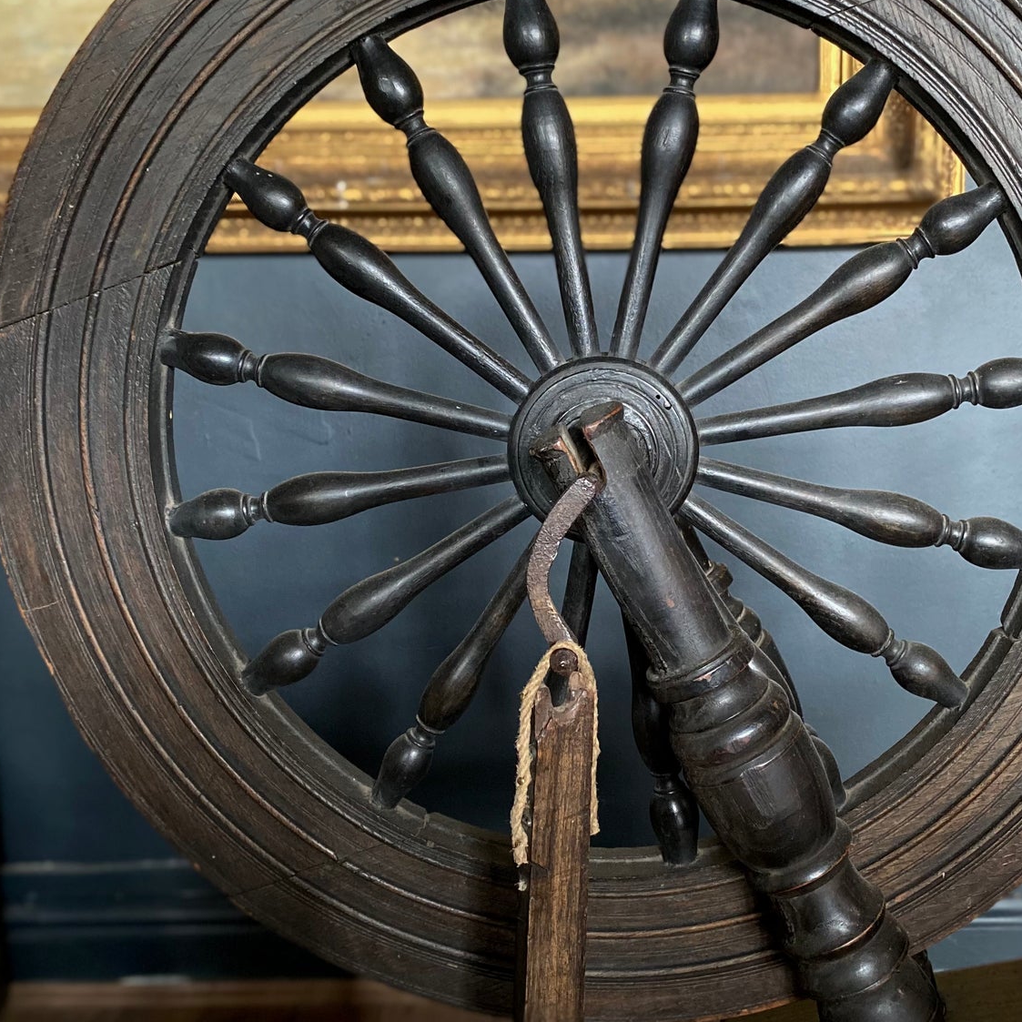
From the viewpoint of this shot, is the wheel hub at [639, 415] under 2000 mm away?
=> Yes
What's the distance from my viewpoint to the turned wooden spoke at [667, 154], in mm? No need to be exact. Reply in plain English.
=> It's 702 mm away.
Depth estimate for the point at [996, 114], please. (Unit: mm) No need to be exact. Reply in plain English.
=> Roughly 695 mm from the viewpoint.
What is the distance between the wheel hub at [639, 415] and the turned wooden spoke at [667, 154], measured point to point, in mm? No need to be exact. Reply in plain English.
=> Around 106 mm.
Give me the depth of the point at [672, 834]. (Unit: mm) No need to be exact. Reply in plain English.
=> About 735 mm.
Less than 270 mm between the lens and the point at [749, 704]?
=> No
